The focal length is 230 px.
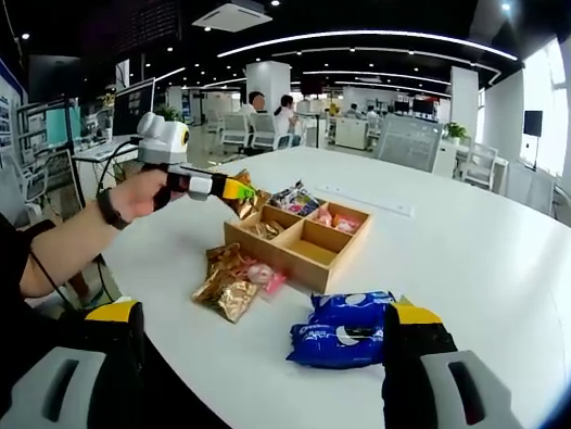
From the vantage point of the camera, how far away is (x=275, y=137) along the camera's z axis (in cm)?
324.1

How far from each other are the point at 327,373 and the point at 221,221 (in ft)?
1.24

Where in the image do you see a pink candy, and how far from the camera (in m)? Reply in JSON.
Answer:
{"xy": [264, 276], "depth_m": 0.310}

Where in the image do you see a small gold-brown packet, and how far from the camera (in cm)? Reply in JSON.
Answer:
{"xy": [244, 203], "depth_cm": 34.1}

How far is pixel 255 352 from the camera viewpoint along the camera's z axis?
22.0cm

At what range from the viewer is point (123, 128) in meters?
0.77

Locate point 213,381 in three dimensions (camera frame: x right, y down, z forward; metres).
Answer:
(-0.068, 0.173, 0.180)

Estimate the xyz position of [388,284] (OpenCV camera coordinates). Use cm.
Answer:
(16.2, 10.9, 32.2)

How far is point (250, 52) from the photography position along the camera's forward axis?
4622mm

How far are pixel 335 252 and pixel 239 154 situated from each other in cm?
376.1

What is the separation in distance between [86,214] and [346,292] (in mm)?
409

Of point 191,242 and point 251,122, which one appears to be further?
point 251,122

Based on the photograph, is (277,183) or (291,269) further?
(277,183)

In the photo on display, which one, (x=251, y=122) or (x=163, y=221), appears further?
(x=251, y=122)

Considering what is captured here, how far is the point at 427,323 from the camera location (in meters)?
0.08

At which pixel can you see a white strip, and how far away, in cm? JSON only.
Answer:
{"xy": [371, 201], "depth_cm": 61.1}

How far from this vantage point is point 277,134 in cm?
325.4

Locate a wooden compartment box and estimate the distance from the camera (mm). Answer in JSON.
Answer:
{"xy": [317, 253], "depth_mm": 389}

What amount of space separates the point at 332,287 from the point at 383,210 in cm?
32.9

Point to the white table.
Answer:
(485,264)

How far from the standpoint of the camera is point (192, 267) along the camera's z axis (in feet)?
1.13

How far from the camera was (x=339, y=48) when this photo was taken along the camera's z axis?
418.2 centimetres

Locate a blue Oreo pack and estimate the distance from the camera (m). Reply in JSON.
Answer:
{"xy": [338, 328], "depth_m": 0.210}
